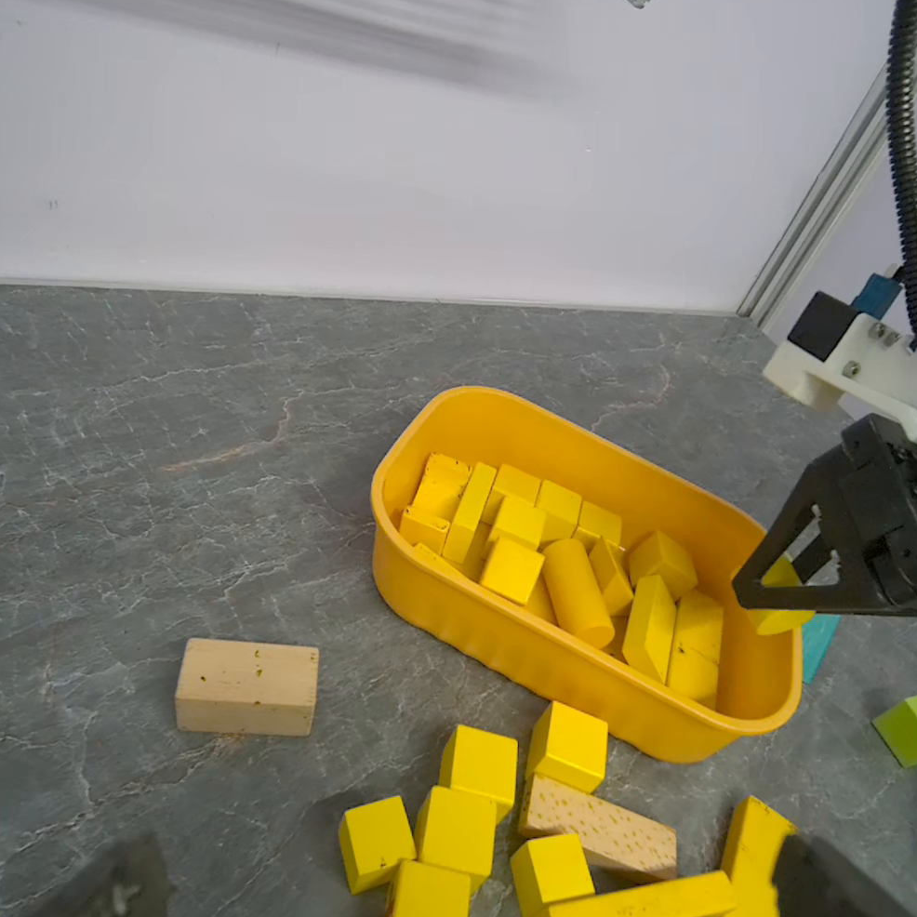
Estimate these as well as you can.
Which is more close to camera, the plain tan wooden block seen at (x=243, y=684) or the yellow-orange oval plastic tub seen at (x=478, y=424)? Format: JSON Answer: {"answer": "plain tan wooden block"}
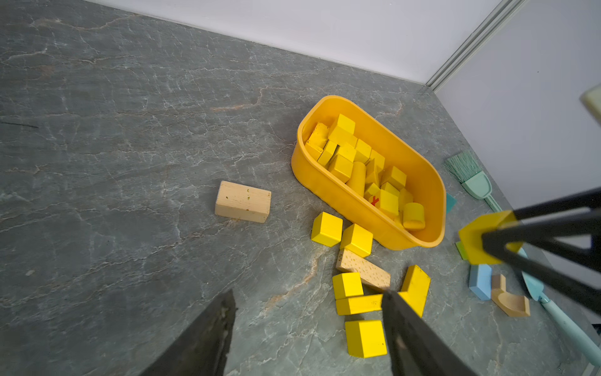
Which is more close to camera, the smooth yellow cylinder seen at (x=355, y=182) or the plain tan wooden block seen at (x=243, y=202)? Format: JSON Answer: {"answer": "plain tan wooden block"}
